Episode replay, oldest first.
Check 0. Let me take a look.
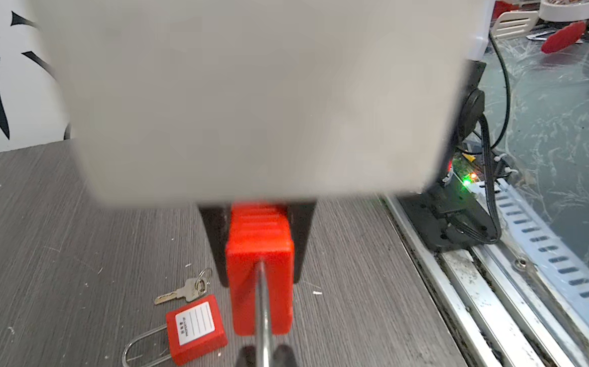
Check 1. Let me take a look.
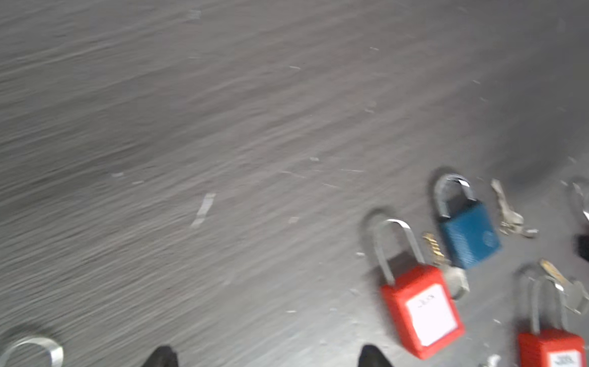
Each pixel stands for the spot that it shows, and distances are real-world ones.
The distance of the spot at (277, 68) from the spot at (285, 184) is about 7.7 centimeters.
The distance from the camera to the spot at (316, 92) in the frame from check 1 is 24.6 centimeters.
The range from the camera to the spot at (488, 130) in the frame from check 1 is 28.8 centimeters.
